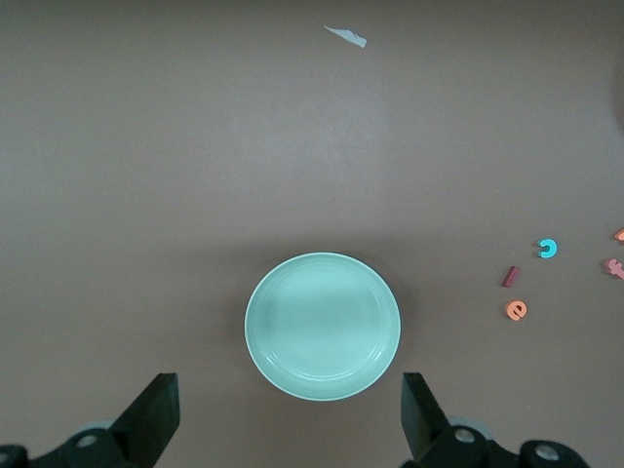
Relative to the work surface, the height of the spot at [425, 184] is 0 mm.
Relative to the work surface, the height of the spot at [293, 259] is 25 mm.
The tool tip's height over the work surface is 328 mm.
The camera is 483 mm above the work surface.
